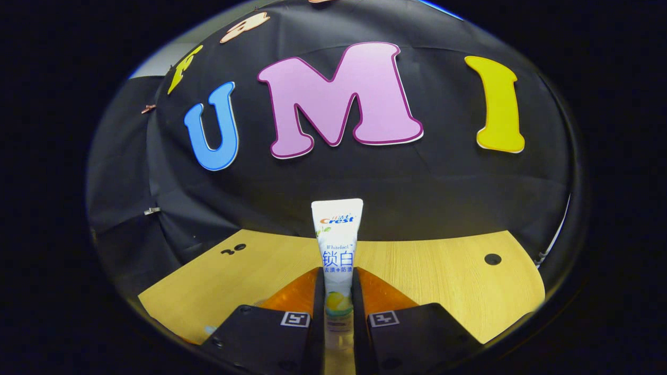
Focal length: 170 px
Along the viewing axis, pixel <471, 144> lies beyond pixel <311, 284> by 178 millimeters.
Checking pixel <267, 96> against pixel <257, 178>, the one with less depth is pixel <267, 96>.
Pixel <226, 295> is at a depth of 300 millimeters.
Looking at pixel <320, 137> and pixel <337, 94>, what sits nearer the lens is pixel <337, 94>.
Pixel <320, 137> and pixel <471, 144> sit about 353 millimeters from each other.
